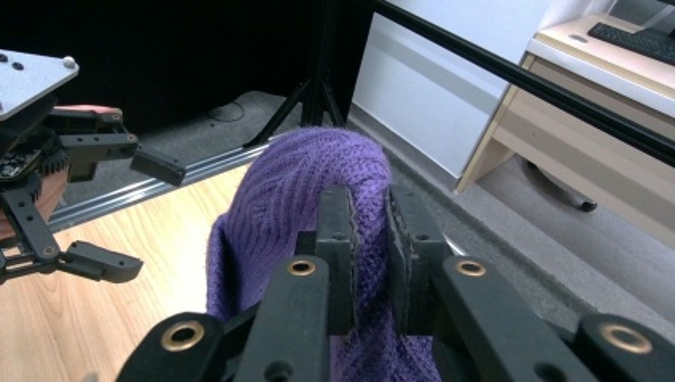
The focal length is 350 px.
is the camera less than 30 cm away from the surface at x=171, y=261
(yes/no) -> No.
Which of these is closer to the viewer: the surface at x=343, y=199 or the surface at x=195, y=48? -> The surface at x=343, y=199.
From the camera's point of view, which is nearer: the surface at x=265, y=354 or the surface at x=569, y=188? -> The surface at x=265, y=354.
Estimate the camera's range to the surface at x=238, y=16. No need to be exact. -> 149 cm.
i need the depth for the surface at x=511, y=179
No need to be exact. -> 174 cm.
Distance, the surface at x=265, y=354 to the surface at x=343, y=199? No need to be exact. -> 5 cm.
